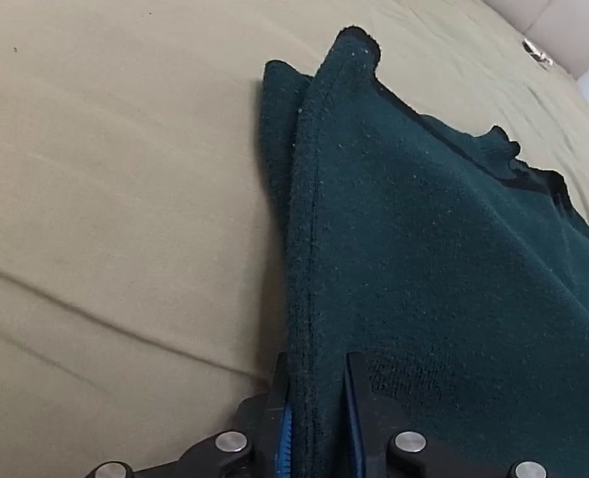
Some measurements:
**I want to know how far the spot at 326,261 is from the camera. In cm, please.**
Roughly 13.4 cm.

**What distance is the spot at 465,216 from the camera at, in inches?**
Roughly 7.0 in.

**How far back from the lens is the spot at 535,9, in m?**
Roughly 1.331 m.

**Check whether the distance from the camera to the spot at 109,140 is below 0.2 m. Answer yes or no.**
Yes.

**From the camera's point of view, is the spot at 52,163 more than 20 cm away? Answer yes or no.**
No.

